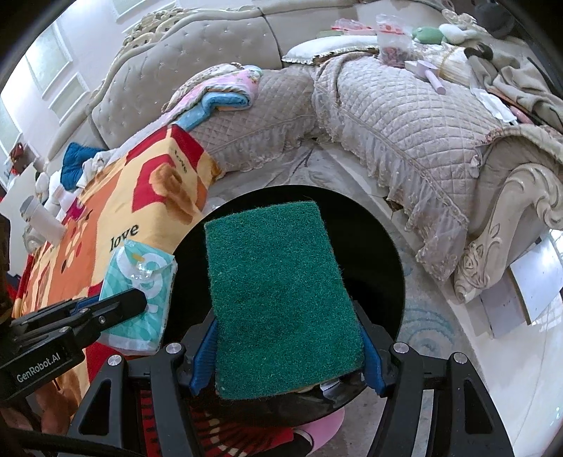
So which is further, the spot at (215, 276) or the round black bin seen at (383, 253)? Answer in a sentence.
The round black bin seen at (383, 253) is the more distant one.
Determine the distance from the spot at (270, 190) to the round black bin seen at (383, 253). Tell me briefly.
Close to 118 mm.
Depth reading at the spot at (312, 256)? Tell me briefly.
About 108 mm.
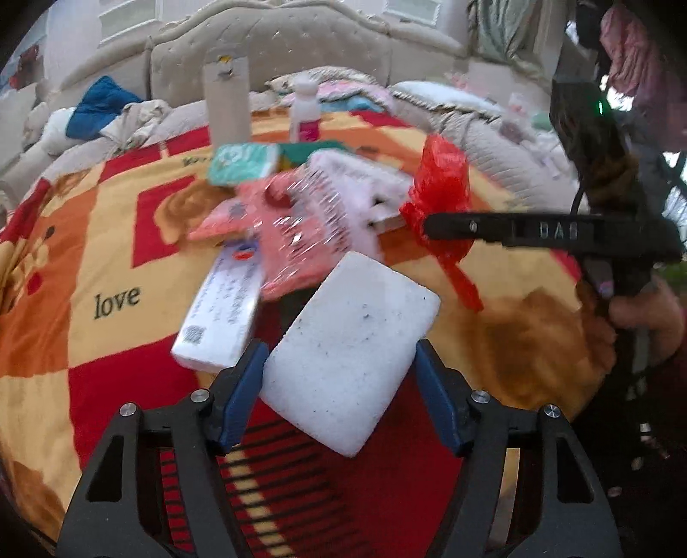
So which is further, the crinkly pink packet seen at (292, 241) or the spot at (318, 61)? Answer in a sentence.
The spot at (318, 61) is the more distant one.
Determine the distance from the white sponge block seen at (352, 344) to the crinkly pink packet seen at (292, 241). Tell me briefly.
Close to 81 mm.
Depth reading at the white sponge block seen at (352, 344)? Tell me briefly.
About 112 mm.
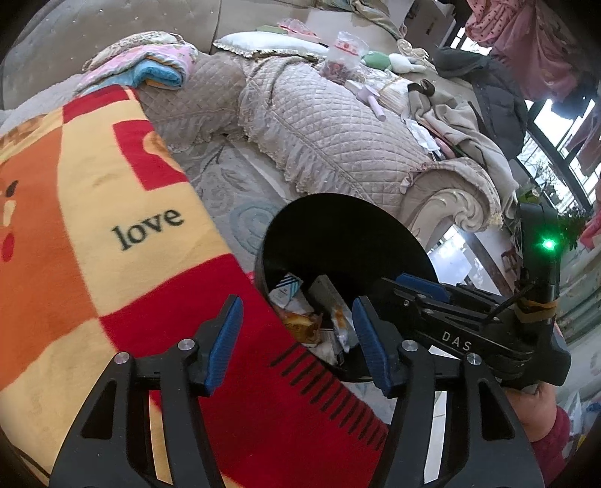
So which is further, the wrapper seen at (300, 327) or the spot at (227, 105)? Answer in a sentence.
The spot at (227, 105) is the more distant one.
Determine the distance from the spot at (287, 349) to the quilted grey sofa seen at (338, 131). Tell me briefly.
Close to 681 mm.
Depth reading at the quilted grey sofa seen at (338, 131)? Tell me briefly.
About 656 mm.
